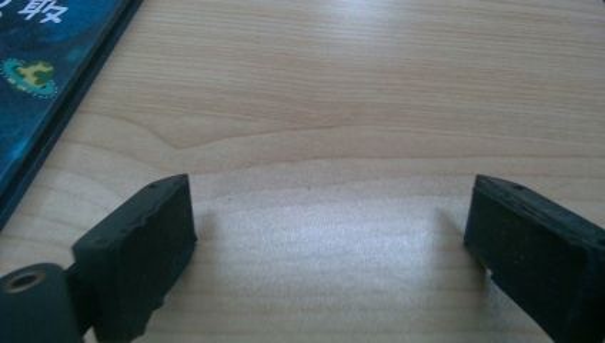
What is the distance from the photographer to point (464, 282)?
3.66 inches

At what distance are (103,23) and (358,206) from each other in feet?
0.473

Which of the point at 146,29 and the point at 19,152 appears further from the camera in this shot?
the point at 146,29

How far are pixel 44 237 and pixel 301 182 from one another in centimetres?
8.5

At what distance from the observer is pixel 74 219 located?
0.336 feet

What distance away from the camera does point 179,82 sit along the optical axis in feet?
0.429

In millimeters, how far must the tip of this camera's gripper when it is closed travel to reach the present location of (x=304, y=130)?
24

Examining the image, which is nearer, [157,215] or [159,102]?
[157,215]

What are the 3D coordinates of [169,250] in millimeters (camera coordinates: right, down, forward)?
(-32, 19, 74)

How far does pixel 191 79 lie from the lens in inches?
5.18

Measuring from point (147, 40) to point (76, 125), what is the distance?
0.051 metres

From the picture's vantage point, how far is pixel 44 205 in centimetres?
10.5

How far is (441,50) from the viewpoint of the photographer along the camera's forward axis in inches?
5.47

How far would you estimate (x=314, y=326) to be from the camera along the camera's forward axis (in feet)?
0.287

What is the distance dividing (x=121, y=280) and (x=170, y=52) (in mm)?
112

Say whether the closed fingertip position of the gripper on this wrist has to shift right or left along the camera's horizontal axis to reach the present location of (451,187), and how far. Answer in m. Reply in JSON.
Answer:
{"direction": "right", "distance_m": 0.043}

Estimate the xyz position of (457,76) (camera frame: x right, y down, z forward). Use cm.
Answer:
(6.6, -4.0, 13.2)

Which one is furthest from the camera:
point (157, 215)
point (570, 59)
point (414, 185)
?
point (570, 59)

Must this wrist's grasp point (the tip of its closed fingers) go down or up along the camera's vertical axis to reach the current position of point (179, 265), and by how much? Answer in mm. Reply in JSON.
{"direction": "down", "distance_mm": 18}

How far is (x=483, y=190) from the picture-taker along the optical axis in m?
0.077

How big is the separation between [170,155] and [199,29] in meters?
0.070

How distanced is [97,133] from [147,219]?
2.87 inches

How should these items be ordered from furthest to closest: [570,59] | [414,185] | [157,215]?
[570,59] → [414,185] → [157,215]

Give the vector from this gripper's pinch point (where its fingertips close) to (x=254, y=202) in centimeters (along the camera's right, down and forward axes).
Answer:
(-2.5, 0.4, -0.7)

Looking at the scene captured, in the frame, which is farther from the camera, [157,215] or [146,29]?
[146,29]

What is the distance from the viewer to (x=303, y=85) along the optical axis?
0.130 meters

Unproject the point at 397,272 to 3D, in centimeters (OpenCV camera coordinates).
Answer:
(2.9, 3.1, 9.4)
